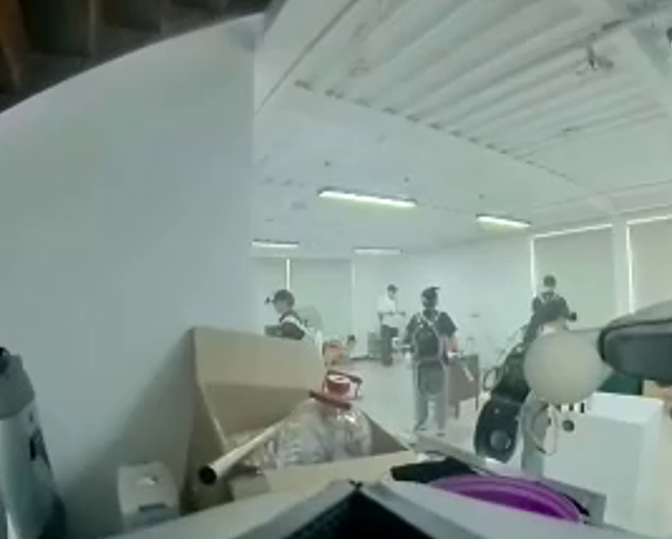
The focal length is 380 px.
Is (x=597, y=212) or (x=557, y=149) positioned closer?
(x=557, y=149)

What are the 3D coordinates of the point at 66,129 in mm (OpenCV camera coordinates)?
(-926, -491, 1131)

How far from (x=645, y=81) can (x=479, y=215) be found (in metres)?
3.275

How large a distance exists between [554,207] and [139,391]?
17.886 feet

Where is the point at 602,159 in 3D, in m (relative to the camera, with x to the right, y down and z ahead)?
(2.654, -1.134, 3.275)

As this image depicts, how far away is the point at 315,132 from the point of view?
295.4 cm

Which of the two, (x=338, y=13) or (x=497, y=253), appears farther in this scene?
(x=497, y=253)

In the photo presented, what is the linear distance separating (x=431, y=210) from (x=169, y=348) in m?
4.083

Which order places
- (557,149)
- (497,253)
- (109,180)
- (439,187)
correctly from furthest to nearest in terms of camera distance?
(497,253) > (439,187) > (557,149) > (109,180)

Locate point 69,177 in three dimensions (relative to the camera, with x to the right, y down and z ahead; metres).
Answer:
(-0.909, -0.323, 1.144)

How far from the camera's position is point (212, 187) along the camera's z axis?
145.4 cm

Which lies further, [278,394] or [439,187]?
[439,187]

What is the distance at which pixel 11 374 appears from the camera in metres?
0.741

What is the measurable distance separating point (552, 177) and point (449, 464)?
4.122m

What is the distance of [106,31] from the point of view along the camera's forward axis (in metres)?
1.149

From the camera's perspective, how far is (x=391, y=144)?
10.313 ft

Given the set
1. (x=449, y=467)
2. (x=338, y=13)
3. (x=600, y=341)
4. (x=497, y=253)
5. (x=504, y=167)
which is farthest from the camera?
(x=497, y=253)

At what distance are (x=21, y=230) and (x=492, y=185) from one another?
14.126ft

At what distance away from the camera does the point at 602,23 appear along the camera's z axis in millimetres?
1312

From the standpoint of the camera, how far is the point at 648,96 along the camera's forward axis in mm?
2070

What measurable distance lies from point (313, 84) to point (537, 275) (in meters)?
4.533

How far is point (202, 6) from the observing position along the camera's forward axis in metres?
1.320

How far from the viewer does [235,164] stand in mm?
1518
